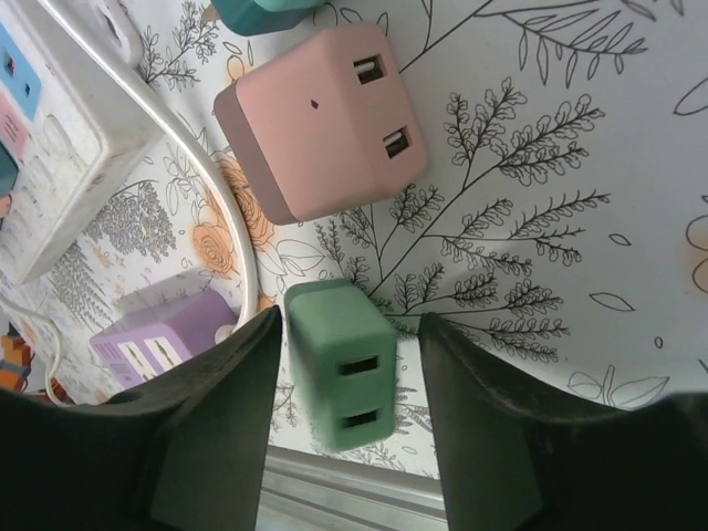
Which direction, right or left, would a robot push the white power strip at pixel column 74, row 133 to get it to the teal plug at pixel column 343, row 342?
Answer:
Right
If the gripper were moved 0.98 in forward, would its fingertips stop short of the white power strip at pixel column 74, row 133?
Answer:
Yes
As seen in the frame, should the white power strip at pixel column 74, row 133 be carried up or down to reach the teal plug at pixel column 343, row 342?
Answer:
Down
